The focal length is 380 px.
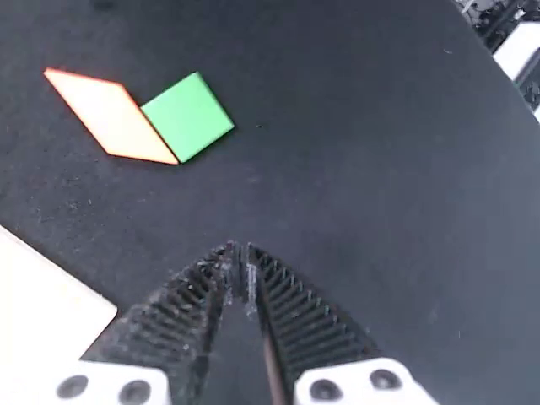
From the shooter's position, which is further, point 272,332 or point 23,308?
point 23,308

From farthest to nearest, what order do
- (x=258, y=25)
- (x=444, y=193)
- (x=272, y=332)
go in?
(x=444, y=193), (x=258, y=25), (x=272, y=332)

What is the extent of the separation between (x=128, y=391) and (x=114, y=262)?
0.486 ft

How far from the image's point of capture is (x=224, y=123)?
0.22 meters

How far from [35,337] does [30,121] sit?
0.11 meters

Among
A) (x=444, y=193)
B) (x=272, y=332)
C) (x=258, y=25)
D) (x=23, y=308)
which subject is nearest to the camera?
(x=272, y=332)

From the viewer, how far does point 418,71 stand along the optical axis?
26.3cm

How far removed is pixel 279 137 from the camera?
237 mm

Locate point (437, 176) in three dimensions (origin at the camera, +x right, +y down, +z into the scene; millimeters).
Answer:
(121, -14, 270)

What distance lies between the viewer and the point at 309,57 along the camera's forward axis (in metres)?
0.24

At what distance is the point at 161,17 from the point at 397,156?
171 millimetres

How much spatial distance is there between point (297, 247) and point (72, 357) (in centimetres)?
13.9

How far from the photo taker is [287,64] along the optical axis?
23.7 centimetres

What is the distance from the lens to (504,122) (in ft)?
0.94

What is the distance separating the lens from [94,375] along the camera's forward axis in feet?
0.24

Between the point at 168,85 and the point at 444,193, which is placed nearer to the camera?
the point at 168,85

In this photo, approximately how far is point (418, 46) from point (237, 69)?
5.07 inches

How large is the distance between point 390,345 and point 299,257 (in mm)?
92

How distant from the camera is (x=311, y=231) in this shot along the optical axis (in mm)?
244

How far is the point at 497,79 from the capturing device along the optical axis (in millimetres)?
282

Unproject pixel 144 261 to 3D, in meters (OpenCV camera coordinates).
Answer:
(-0.067, 0.036, 0.215)

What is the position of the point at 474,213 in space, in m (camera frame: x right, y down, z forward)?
(0.152, 0.012, 0.280)

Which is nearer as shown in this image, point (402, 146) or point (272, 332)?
point (272, 332)
